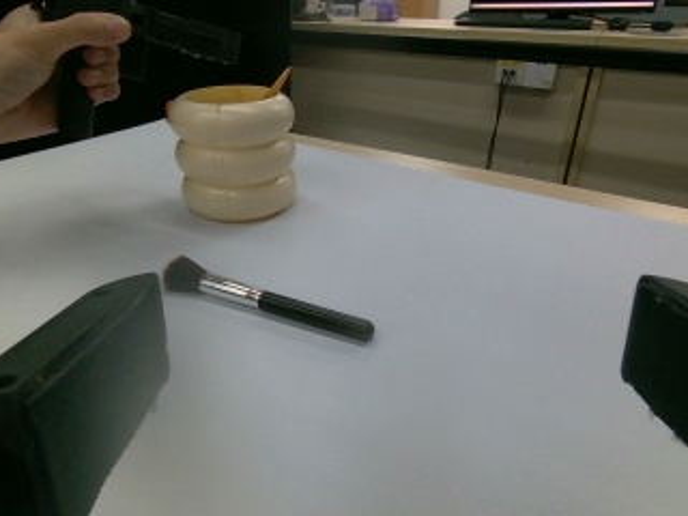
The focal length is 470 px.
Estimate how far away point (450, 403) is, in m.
0.23
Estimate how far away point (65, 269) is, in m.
0.34
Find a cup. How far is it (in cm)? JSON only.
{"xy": [231, 123], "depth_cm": 35.6}
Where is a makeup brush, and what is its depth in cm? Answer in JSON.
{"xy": [185, 278], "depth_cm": 31.3}
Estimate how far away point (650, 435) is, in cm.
21.1
